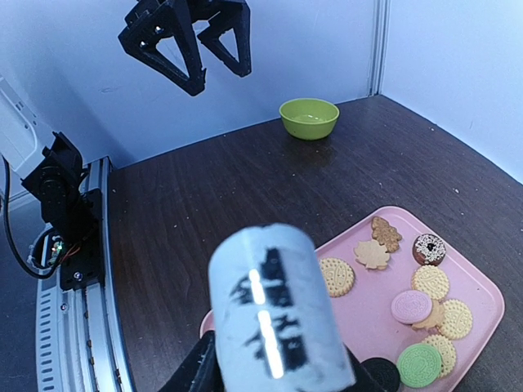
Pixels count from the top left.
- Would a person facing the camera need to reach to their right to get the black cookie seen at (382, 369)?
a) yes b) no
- b) no
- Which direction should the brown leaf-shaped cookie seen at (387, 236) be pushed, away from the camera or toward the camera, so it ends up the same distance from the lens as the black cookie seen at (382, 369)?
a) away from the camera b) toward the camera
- b) toward the camera
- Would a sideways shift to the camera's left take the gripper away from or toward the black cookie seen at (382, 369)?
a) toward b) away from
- b) away from
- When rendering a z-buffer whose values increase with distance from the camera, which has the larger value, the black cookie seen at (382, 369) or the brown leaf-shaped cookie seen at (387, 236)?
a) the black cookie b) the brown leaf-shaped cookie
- b) the brown leaf-shaped cookie
